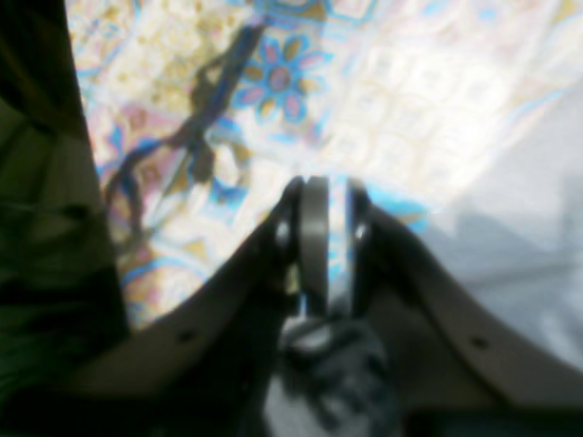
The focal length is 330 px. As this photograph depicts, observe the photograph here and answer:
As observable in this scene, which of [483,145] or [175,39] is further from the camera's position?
[175,39]

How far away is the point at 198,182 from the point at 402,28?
0.492ft

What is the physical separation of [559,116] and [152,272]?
0.24 meters

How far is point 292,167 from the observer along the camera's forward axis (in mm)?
192

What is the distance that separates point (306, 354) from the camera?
170mm

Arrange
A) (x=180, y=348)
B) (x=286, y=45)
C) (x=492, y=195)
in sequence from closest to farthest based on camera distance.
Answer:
(x=180, y=348)
(x=492, y=195)
(x=286, y=45)

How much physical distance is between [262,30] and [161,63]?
0.245 feet

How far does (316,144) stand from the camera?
0.19 metres

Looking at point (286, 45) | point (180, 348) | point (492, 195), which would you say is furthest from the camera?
point (286, 45)

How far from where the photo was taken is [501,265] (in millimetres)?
145

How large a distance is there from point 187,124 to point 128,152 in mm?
47

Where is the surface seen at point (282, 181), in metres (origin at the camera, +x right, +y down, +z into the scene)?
(-0.004, -0.021, 0.192)

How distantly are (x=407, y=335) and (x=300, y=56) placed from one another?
0.18 m

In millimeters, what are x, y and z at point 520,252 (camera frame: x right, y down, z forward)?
(106, 16, 143)

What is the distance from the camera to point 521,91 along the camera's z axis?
0.15m

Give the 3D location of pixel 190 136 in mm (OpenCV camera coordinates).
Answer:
(-63, -52, 220)

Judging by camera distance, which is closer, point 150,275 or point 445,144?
point 445,144

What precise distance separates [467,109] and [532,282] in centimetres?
9.1

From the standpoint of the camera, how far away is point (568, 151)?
14.3cm

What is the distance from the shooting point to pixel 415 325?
0.216 ft

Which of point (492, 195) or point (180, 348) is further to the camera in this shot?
point (492, 195)

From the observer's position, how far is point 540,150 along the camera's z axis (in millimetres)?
147

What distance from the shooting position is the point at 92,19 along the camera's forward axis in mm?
267
